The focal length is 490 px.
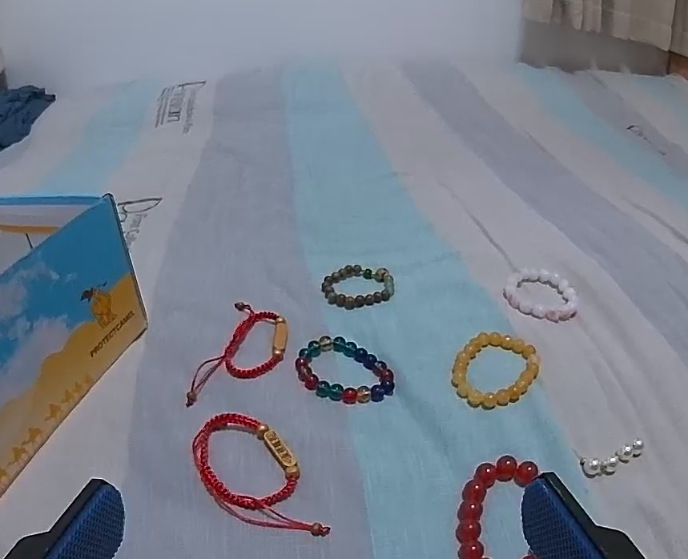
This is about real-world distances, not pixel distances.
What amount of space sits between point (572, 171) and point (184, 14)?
0.973 m

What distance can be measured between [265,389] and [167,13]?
113.1 cm

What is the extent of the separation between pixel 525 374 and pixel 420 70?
100.5 cm

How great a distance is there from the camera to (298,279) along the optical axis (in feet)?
1.430

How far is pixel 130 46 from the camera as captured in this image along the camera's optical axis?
3.568 ft

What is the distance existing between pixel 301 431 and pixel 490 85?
103.2 centimetres

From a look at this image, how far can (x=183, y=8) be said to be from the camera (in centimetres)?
106.6

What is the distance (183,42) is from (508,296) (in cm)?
108.9

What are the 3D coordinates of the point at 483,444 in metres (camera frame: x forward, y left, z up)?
(0.286, -0.088, -0.100)

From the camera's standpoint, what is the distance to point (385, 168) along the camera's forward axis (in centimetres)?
68.5

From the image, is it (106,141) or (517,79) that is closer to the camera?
(106,141)

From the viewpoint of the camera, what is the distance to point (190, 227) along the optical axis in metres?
0.539

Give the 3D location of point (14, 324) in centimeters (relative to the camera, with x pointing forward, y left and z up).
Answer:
(24.3, 19.5, -2.0)

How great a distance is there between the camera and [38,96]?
1.017 metres

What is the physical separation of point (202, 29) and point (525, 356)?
1141 mm

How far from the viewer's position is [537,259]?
0.464m

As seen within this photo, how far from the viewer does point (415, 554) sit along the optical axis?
8.89 inches

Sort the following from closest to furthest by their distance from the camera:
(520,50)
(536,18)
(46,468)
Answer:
(46,468)
(536,18)
(520,50)

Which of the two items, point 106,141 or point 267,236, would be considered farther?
point 106,141

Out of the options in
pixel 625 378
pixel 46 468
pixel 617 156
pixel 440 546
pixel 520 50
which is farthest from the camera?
pixel 520 50

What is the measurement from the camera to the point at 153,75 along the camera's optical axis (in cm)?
114.0

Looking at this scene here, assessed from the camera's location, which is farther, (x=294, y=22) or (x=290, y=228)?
(x=294, y=22)

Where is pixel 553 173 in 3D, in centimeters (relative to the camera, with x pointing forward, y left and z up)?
(69.6, -31.9, 17.0)
